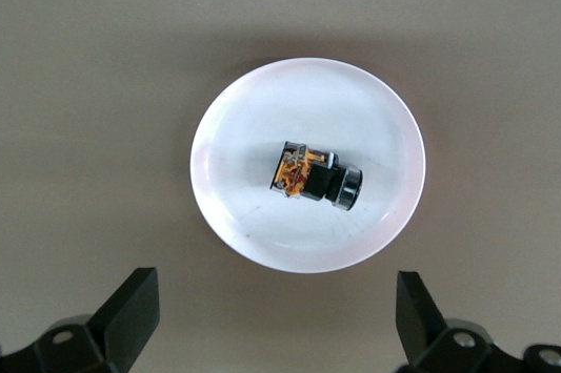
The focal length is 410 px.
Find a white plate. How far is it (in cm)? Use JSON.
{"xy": [322, 104], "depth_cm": 31.9}
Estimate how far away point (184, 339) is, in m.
0.398
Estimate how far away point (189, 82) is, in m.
0.315
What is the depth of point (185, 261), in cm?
36.8
